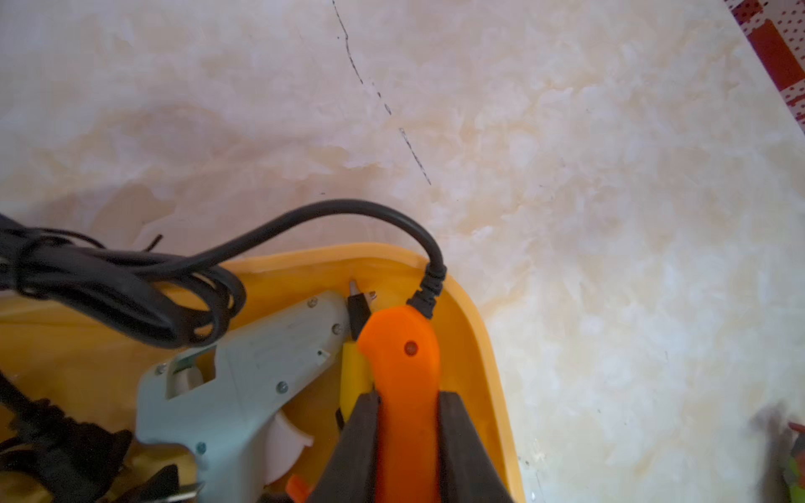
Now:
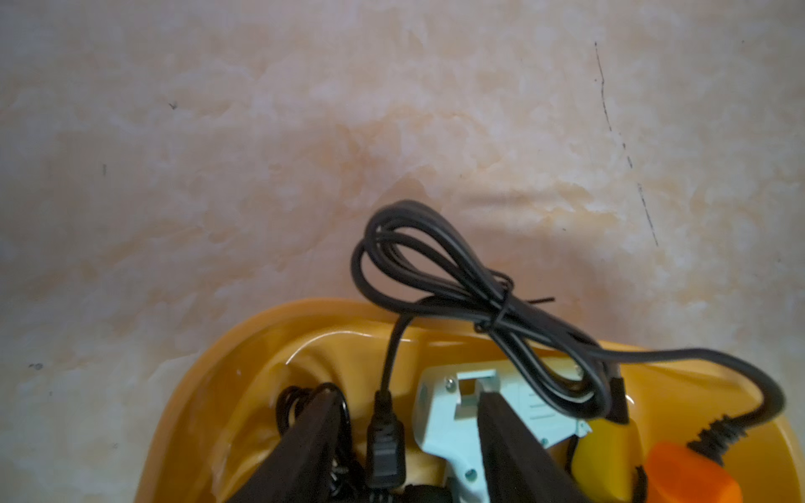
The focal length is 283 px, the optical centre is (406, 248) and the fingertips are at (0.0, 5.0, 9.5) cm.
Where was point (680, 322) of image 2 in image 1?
[466, 252]
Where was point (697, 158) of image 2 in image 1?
[461, 88]
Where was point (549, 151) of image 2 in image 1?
[295, 119]
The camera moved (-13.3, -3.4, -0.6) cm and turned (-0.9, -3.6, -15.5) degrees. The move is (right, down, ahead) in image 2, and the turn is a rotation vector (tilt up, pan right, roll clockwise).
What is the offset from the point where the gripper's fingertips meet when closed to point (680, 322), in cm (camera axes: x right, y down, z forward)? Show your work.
Match in image 1: (466, 252)
Lens distortion: small
With the camera's turn undone = (466, 252) rotated by (0.9, 3.6, 15.5) degrees = (482, 266)
Disparity in x = 482 - 680 = -198 px
Pixels from centre = 482 - 406 = 76 px
Depth = (focal length · move right - pixels from centre · move ahead) / disparity = (283 · (-13.3) - 76 · (-0.6)) / (-198) = (-3763.9 - (-45.6)) / (-198) = -3718.3 / (-198) = 18.8 cm
Right of the camera ≈ 18.2 cm
Down from the camera ≈ 4.6 cm
From the fingertips = (right, down, depth) - fingertips = (18.2, 4.6, 18.8) - (0.0, 5.0, 9.5) = (18.2, -0.4, 9.3) cm
Would closing now pinch that exact spot? no
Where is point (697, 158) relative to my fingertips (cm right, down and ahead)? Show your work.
Match in image 1: (461, 88)
Lens distortion: small
With the camera's turn undone = (461, 88) rotated by (0.9, 3.6, 15.5) degrees = (523, 103)
Disparity in x = 523 - 697 = -174 px
Pixels from centre = 523 - 406 = 117 px
Depth = (focal length · move right - pixels from centre · move ahead) / disparity = (283 · (-13.3) - 117 · (-0.6)) / (-174) = (-3763.9 - (-70.2)) / (-174) = -3693.7 / (-174) = 21.2 cm
Right of the camera ≈ 21.9 cm
Down from the camera ≈ -6.4 cm
From the fingertips = (right, down, depth) - fingertips = (21.9, -6.4, 21.2) - (0.0, 5.0, 9.5) = (21.9, -11.4, 11.7) cm
Would closing now pinch that exact spot? no
